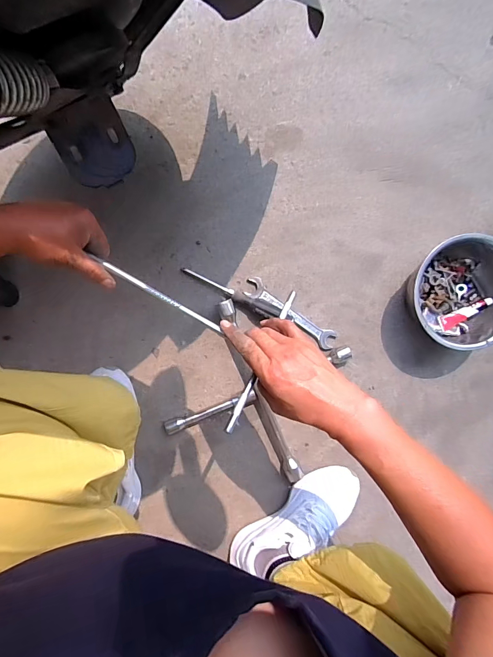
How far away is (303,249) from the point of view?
61.4 cm

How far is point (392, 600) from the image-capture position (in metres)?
0.38

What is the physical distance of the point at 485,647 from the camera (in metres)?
0.25

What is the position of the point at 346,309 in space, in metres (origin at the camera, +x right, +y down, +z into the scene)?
(0.177, -0.033, 0.629)

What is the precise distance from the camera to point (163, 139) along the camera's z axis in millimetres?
578

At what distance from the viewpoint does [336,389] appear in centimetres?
35.2

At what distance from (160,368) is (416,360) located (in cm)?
46.2

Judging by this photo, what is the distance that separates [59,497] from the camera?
238 mm

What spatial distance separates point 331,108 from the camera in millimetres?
594

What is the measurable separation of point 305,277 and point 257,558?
0.47 meters

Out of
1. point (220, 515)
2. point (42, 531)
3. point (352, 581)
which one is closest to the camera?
point (42, 531)

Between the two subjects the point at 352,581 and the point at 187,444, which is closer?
the point at 352,581

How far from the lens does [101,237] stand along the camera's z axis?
37.5cm

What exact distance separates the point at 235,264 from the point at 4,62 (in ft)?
1.28

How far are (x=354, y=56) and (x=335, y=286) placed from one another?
0.38 meters

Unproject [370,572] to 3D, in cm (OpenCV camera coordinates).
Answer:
(14.7, 29.1, 41.7)

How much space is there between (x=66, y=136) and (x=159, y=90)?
0.888ft

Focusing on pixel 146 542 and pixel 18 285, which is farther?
pixel 18 285

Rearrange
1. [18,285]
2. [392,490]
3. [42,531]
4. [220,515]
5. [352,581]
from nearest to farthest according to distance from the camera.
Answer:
[42,531] → [392,490] → [352,581] → [18,285] → [220,515]

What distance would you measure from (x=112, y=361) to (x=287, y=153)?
0.46 metres

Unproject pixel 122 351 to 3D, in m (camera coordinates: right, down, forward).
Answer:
(-0.214, 0.040, 0.590)

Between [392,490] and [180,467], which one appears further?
[180,467]

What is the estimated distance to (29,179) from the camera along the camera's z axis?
22.62 inches
